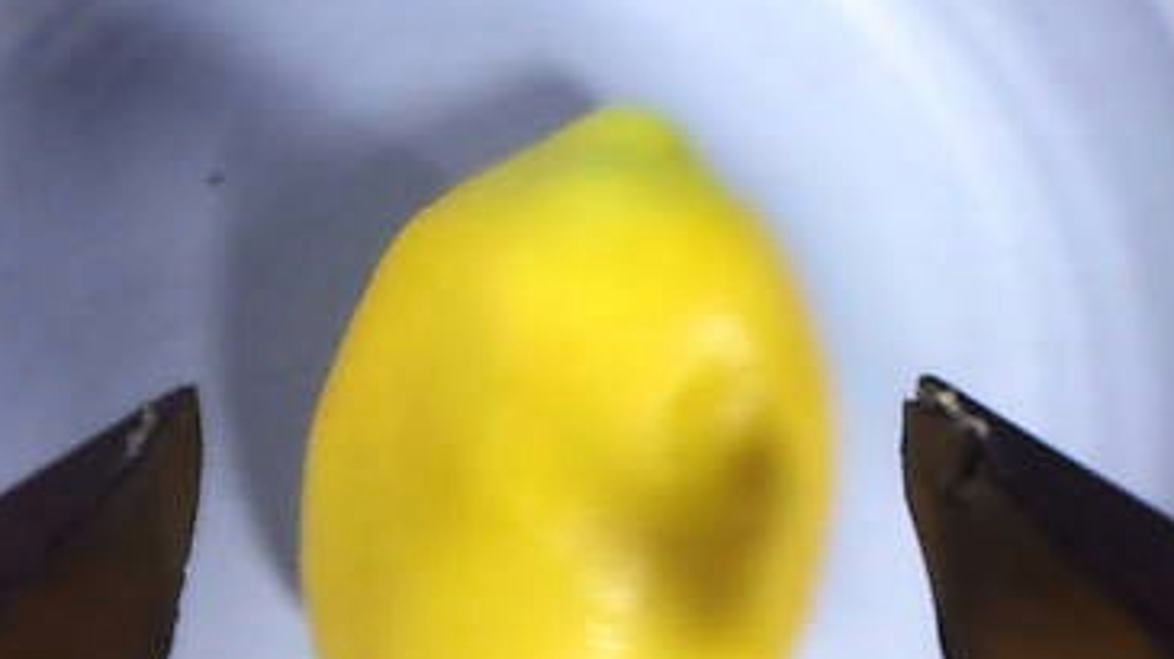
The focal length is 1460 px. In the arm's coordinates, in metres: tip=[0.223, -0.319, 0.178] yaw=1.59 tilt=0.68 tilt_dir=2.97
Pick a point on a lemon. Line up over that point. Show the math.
Lemon: pixel (570, 541)
Where the gripper would land: (431, 523)
Offset right in the picture ≈ -0.002 m
Offset up in the picture ≈ -0.011 m
Picture right, in the arm's axes = (cos(yaw), sin(yaw)) = (cos(1.59), sin(1.59)) = (-0.019, 1.000)
Picture up, in the arm's axes = (-sin(yaw), cos(yaw)) = (-1.000, -0.019)
Move = offset right × picture right + offset up × picture up = -0.002 × (-0.019, 1.000) + (-0.011) × (-1.000, -0.019) = (0.011, -0.002) m
Target = tip + move = (0.223, -0.319) + (0.011, -0.002) = (0.234, -0.321) m
Distance to move = √(0.011² + (-0.002)²) = 0.011 m
Already lined up (within 0.02 m)? 0.011 < 0.02, so yes
